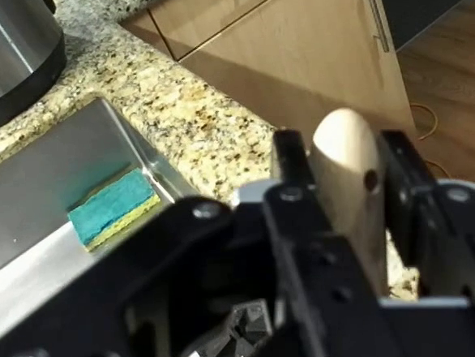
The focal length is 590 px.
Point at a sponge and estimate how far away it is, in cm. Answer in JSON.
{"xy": [123, 200], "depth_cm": 78.9}
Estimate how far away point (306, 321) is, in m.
0.087
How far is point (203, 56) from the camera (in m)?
1.093
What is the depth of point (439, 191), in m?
0.132
